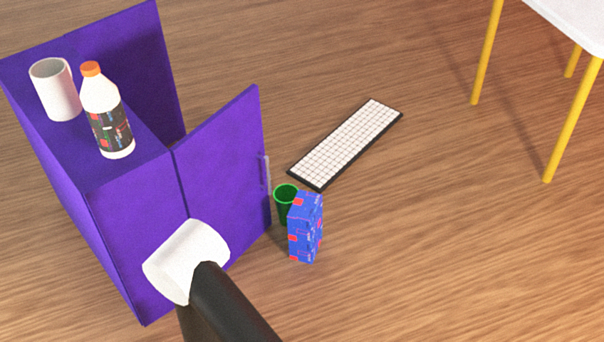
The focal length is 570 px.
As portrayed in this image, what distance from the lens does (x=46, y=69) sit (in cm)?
112.1

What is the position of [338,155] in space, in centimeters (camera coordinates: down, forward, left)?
(-4.6, 170.9, -11.1)

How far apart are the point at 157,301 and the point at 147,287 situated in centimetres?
6.9

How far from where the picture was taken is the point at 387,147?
5.733ft

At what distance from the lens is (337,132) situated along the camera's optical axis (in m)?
1.777

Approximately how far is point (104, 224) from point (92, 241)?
0.272 meters

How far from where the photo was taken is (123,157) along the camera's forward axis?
41.89 inches

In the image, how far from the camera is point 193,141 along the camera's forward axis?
3.632 feet

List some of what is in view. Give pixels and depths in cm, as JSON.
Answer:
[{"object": "cup", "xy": [284, 196], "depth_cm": 152.7}, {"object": "bottle", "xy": [105, 112], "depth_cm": 98.5}, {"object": "keyboard", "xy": [344, 145], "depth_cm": 173.4}, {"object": "mug", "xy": [56, 88], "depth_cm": 108.6}]

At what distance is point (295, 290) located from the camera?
140.5 cm

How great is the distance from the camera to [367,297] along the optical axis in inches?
54.59

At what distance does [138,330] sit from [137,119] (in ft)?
1.722

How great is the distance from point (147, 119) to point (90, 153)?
60.4 centimetres

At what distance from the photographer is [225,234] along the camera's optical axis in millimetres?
1366

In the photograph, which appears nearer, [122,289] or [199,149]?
[199,149]

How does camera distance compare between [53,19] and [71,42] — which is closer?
[71,42]

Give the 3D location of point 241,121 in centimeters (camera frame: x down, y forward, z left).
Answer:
(-10.6, 121.4, 12.9)

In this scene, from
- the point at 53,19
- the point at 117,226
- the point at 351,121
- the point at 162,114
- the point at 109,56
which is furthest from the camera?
the point at 53,19
